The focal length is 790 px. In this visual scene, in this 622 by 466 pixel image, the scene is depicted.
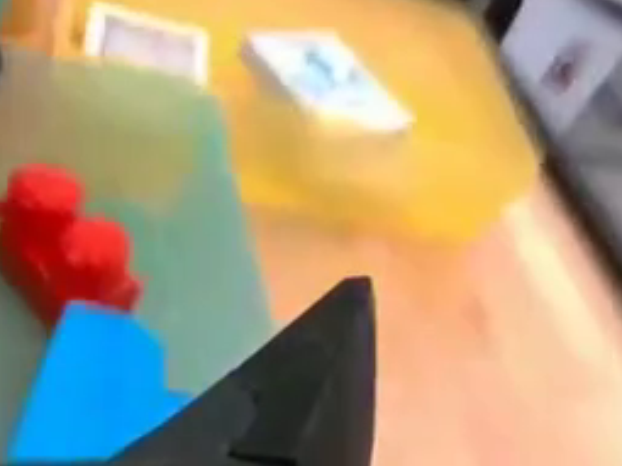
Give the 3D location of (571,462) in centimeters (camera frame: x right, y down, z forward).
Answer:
(12.2, 10.7, 36.2)

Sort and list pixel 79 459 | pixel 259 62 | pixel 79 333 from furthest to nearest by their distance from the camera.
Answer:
pixel 259 62
pixel 79 333
pixel 79 459

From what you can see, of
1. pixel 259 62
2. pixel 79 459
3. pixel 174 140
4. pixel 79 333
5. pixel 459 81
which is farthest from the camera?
pixel 459 81

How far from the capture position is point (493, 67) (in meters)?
0.49

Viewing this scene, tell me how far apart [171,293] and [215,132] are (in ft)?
0.23

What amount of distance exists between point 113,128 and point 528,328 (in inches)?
9.17

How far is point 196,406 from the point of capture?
0.07m

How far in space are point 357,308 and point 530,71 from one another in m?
2.20

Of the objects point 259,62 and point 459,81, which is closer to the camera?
point 259,62

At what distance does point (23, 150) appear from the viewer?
0.35 meters

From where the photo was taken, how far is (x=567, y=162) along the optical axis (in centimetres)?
54.8

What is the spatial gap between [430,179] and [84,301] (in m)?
0.18

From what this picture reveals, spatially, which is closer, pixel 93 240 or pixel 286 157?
pixel 93 240

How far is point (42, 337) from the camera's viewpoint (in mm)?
316

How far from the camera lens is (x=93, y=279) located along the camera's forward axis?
1.016ft

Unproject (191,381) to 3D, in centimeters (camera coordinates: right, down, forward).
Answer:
(-4.4, 5.7, 32.2)

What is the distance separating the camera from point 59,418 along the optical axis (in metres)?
0.26

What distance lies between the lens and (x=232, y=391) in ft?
0.25

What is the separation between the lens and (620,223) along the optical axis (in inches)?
20.06

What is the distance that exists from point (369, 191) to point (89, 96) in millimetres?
146

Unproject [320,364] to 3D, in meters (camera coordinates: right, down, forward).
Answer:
(0.001, 0.013, 0.080)

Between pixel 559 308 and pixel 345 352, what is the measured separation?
1.276 ft

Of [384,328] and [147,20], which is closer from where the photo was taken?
[384,328]
